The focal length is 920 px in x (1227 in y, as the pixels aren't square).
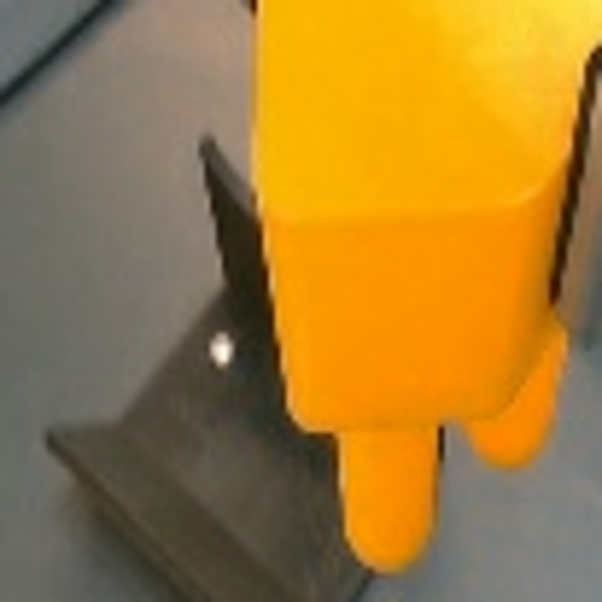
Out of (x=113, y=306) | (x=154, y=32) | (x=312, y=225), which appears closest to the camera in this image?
(x=312, y=225)

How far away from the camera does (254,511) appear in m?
0.374

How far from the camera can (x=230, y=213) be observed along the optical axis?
1.270ft

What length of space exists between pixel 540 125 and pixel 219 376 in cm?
30.8

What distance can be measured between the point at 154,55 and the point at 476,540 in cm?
27.9

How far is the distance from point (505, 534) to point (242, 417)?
11.6 cm

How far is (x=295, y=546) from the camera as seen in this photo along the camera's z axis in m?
0.365

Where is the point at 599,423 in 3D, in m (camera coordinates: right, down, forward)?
(0.128, 0.040, 0.383)

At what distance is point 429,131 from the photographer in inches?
4.26

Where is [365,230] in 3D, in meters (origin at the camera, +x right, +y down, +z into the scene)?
(0.008, -0.006, 0.108)

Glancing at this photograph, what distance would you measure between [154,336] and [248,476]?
7.7cm

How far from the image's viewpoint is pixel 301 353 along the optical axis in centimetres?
12.5

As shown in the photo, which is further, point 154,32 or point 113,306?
point 154,32

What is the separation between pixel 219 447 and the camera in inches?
15.34

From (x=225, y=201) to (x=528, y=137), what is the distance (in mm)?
286

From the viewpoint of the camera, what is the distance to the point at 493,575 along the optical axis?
14.08 inches

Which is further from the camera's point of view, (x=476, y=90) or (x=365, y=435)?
(x=365, y=435)

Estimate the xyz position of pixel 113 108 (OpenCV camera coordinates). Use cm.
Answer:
(-10.0, -7.8, 50.2)

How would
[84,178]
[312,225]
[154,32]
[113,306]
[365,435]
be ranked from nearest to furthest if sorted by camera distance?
[312,225] → [365,435] → [113,306] → [84,178] → [154,32]

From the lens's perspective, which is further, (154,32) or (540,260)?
(154,32)

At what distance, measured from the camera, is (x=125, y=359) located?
0.424 meters

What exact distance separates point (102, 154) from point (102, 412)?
12.1 cm

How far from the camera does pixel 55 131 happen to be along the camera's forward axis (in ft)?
1.631
